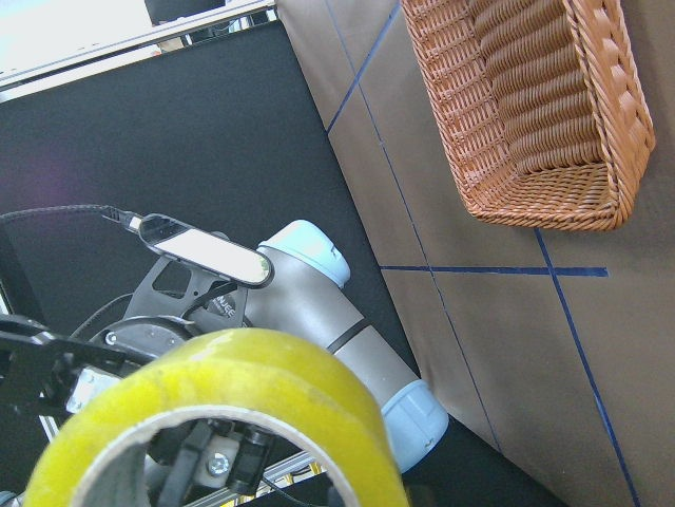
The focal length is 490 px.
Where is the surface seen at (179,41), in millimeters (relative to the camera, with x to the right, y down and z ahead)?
(-423, -559, 1297)

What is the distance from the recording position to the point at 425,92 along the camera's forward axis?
2.311 ft

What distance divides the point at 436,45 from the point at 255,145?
0.878 m

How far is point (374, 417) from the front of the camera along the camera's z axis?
121mm

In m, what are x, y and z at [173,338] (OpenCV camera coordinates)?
(-0.109, 0.057, 0.322)

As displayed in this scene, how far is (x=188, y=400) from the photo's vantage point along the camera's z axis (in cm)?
10.5

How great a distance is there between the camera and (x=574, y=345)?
0.588 m

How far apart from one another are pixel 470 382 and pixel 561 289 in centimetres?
48.8

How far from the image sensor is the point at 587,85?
1.089 ft

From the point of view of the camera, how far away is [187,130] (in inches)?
51.68

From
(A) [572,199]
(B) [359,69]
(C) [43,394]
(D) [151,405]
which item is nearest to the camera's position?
(D) [151,405]

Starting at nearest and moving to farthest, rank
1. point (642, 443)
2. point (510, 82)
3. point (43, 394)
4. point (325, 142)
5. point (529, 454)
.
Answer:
point (43, 394)
point (510, 82)
point (642, 443)
point (529, 454)
point (325, 142)

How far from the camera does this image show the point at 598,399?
1.912ft

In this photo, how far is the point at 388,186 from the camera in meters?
1.017

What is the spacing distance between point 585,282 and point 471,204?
14.6 centimetres

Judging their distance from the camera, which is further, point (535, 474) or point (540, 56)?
point (535, 474)

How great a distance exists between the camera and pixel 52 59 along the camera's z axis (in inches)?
47.92

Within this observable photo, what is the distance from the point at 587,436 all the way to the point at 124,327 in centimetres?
59.7

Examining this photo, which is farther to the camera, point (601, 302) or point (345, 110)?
point (345, 110)

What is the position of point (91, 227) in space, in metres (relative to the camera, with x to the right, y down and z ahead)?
(-0.641, -0.063, 1.262)

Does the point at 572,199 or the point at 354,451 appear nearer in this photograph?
the point at 354,451

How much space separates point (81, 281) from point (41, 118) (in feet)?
1.417

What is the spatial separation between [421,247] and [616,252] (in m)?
0.522
